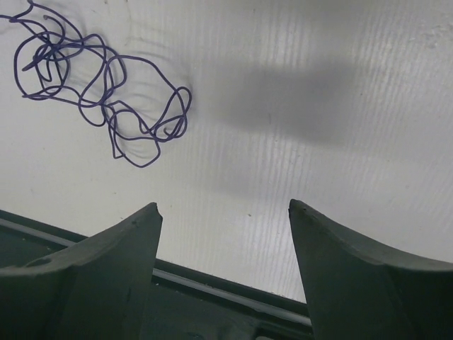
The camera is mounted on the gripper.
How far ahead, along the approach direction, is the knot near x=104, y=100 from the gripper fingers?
0.108 m
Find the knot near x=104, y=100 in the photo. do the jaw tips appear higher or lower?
lower
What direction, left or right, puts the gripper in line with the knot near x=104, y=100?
left
